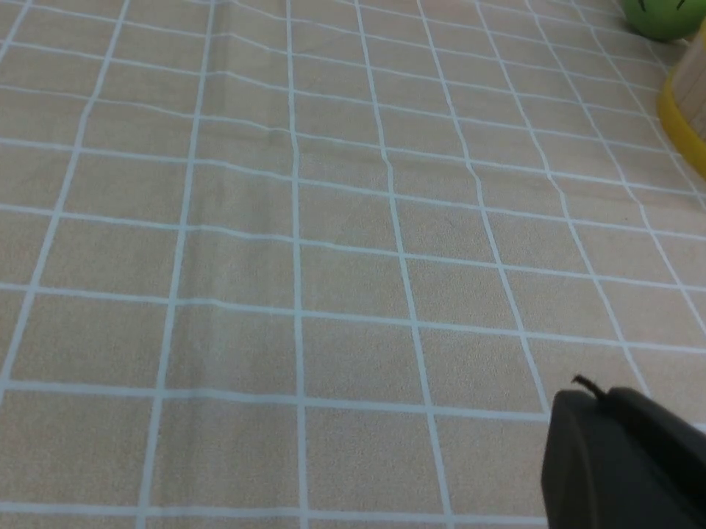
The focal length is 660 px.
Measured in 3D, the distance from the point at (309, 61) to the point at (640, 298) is 22.3 cm.
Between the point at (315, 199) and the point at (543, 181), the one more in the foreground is the point at (315, 199).
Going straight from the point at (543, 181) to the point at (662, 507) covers 30.1 cm.
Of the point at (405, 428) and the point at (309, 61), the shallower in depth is the point at (405, 428).
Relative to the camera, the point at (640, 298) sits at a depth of 31.5 cm.
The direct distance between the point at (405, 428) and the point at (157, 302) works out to 10.1 cm.
